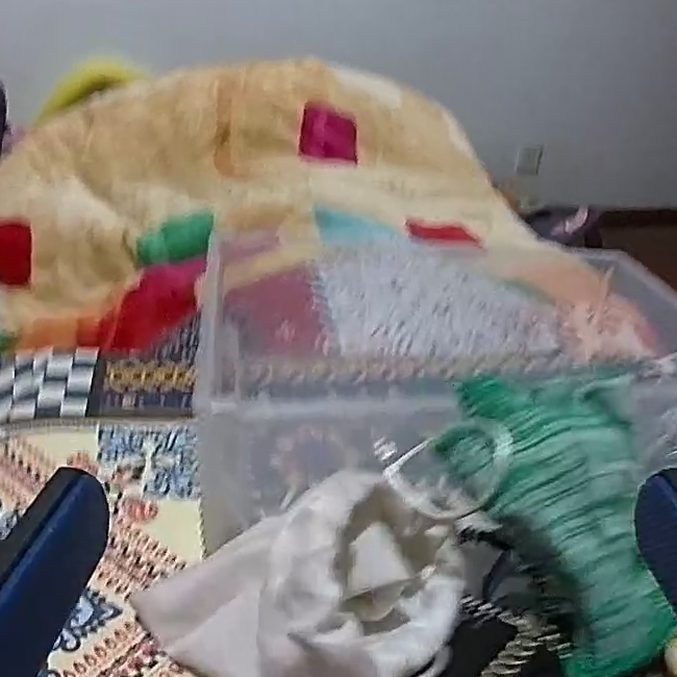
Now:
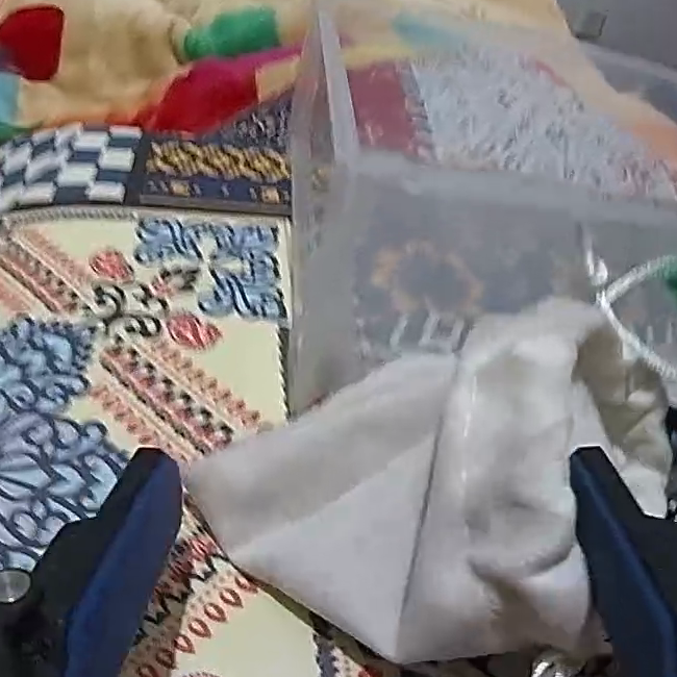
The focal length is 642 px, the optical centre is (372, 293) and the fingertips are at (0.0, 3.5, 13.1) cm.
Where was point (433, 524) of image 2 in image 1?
[264, 611]
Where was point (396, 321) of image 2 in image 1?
[286, 491]
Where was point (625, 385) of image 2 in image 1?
[415, 522]
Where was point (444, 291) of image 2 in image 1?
[324, 463]
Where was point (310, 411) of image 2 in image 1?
[210, 556]
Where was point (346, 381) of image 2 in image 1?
[235, 536]
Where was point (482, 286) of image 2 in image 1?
[358, 455]
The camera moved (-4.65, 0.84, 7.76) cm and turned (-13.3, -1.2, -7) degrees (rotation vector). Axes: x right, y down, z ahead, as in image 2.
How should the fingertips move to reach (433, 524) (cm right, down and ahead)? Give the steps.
Match in image 1: (264, 611)
Lens distortion: too large to triangulate
Estimated depth: about 10.5 cm
Right of the camera: about 1.0 cm
Down from the camera: about 4.0 cm
From the fingertips = (right, down, depth) - fingertips = (1.0, 4.0, 10.5) - (0.0, 3.5, 13.1) = (1.0, 0.5, -2.6) cm
Between the fingers? maybe
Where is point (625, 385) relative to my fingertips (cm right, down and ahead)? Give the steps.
Match in image 1: (415, 522)
Lens distortion: too large to triangulate
Estimated depth: about 13.6 cm
Right of the camera: about 5.7 cm
Down from the camera: about 2.1 cm
From the fingertips = (right, down, depth) - fingertips = (5.7, 2.1, 13.6) - (0.0, 3.5, 13.1) = (5.7, -1.4, 0.5) cm
Between the fingers? no
